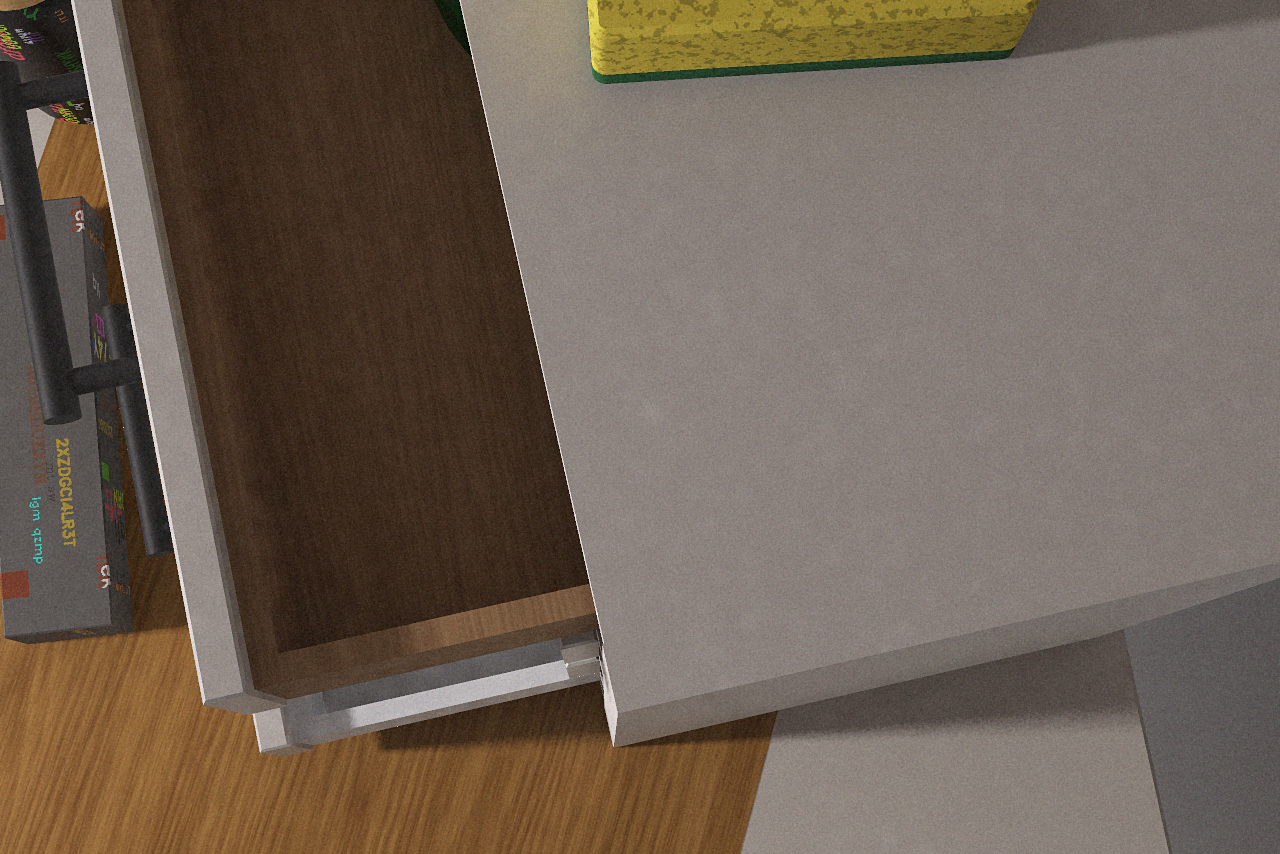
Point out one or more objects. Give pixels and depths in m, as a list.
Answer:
- box [63, 463]: 0.859 m

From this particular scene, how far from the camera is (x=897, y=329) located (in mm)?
529

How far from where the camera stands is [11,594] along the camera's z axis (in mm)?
849

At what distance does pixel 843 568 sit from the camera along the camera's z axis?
517mm

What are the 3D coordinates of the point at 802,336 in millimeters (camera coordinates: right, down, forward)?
(42, -24, 528)

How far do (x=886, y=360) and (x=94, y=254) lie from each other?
479mm

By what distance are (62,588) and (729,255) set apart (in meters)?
0.430

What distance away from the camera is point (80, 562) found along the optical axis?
85.2 centimetres

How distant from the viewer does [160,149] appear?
0.568 meters

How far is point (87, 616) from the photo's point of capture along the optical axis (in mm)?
848

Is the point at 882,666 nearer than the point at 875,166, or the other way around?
the point at 875,166

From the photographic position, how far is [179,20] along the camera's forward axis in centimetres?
63.0

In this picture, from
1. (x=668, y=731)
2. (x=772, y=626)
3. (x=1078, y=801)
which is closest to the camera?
(x=772, y=626)

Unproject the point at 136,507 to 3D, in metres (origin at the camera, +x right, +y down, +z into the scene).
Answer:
(-0.223, 0.036, 0.894)

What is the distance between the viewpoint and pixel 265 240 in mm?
619

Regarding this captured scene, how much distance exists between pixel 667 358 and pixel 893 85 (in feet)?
0.316

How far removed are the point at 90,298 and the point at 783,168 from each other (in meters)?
0.437

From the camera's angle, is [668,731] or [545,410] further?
[668,731]
